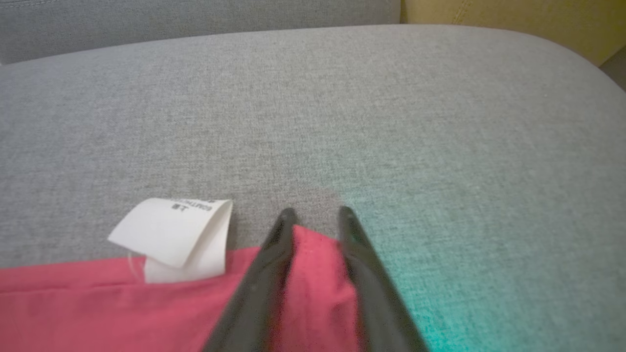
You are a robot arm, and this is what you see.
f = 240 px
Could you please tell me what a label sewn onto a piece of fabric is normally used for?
It normally gives information such as the brand, material or care instructions.
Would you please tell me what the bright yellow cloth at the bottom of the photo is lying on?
The cloth there is actually red rather than yellow, and it is lying on a grey fabric surface.
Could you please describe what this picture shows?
A gripper with two dark, blurry fingers is at the edge of a red cloth with a white label, which lies on a grey fabric surface.
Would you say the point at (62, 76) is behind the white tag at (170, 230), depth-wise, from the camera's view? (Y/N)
Y
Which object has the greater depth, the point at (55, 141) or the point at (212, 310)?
point at (55, 141)
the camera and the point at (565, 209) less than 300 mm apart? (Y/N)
Y
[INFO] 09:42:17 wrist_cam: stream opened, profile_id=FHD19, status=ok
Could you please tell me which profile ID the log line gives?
The profile ID is FHD19.
